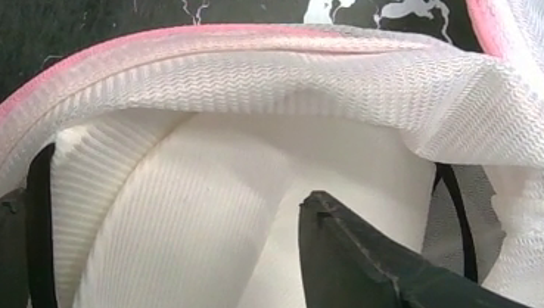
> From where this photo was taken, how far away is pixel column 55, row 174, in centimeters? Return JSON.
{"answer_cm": 15.1}
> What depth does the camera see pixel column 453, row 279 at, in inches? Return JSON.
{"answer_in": 3.8}
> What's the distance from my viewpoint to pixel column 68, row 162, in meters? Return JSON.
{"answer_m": 0.152}
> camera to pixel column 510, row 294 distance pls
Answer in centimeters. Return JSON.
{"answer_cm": 16.1}
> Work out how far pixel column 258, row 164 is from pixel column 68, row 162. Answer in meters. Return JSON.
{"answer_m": 0.055}
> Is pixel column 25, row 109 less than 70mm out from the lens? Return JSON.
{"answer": false}
